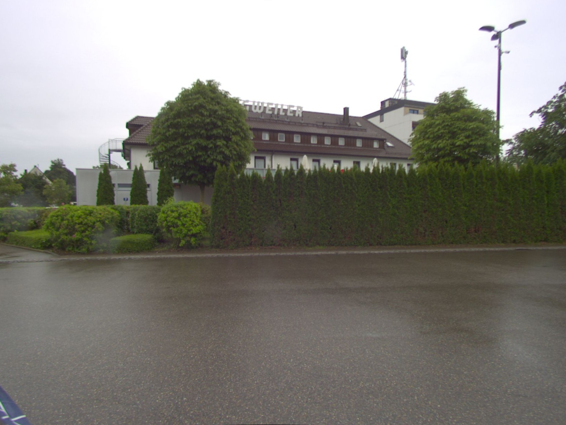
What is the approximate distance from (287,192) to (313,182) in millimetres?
1030

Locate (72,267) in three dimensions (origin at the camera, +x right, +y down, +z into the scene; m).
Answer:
(-7.42, 1.88, 12.19)

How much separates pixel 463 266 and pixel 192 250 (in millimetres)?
10088

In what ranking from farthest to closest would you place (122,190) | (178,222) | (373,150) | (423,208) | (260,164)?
(373,150) → (260,164) → (122,190) → (423,208) → (178,222)

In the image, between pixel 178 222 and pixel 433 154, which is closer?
pixel 178 222

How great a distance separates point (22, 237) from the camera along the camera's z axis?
45.3 ft

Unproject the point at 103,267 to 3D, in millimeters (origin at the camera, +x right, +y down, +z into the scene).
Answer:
(-6586, 1971, 12712)

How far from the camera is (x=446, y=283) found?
13.4 meters

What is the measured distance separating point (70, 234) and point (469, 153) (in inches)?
639

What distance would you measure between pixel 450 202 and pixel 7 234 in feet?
60.5

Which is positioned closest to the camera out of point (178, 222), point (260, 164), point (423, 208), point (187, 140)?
point (178, 222)

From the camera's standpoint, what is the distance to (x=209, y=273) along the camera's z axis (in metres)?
12.5

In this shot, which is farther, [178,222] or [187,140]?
[187,140]

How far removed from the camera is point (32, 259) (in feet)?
37.2

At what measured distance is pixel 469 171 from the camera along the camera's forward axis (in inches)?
614

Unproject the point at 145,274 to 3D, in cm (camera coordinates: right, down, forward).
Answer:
(-539, 236, 1358)

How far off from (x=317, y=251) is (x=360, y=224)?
6.17 ft

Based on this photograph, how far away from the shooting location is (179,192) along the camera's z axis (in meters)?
27.2

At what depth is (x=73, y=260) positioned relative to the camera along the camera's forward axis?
11271 millimetres

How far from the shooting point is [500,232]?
13.6 metres

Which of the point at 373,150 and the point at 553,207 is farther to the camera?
the point at 373,150

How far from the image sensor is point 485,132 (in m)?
15.8

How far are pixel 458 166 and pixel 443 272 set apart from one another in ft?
17.1
